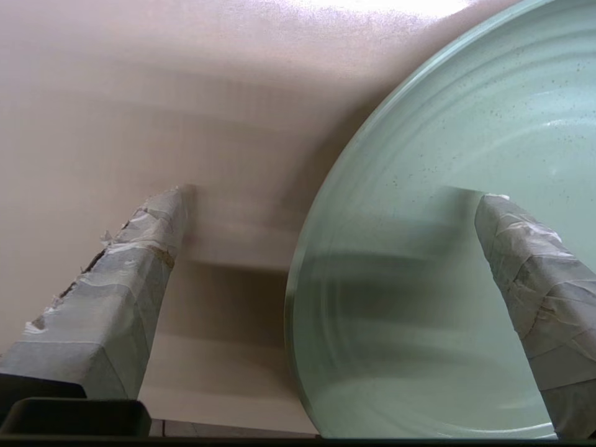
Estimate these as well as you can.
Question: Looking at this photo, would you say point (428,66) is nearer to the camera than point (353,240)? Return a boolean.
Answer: True

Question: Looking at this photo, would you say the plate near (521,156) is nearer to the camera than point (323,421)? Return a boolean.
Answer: True

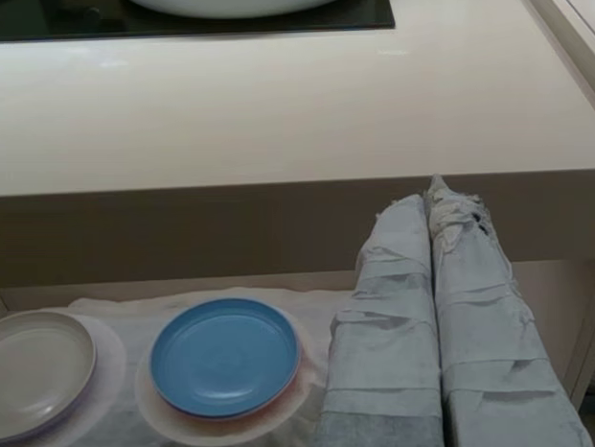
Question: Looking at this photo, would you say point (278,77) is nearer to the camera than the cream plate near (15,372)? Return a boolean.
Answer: True

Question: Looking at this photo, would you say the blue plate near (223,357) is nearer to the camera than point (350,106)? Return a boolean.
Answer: False

